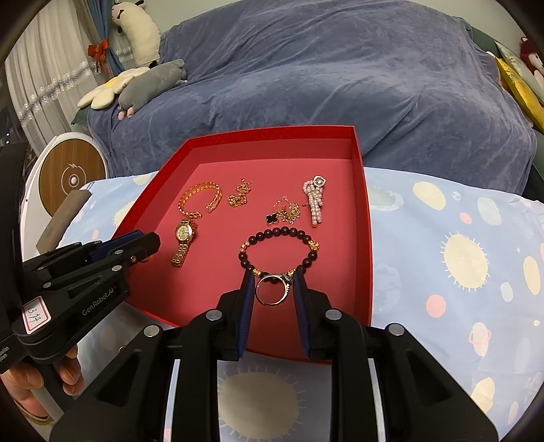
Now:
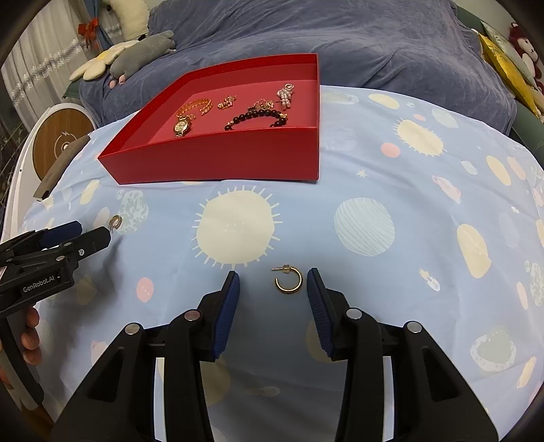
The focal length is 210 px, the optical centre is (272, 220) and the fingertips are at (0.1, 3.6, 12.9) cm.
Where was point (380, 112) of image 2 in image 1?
[427, 223]
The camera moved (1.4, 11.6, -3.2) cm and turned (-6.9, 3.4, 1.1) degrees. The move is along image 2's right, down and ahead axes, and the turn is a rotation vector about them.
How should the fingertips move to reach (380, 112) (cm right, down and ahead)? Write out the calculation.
Match in image 1: (427, 223)
Lens distortion: too large to triangulate
Depth ≈ 21.7 cm
Right of the camera ≈ 13.9 cm
Down from the camera ≈ -13.9 cm
Offset = (right, down, depth) − fingertips = (13.9, -13.9, 21.7) − (0.1, 3.6, 12.9) = (13.8, -17.5, 8.8) cm
Between the fingers? no
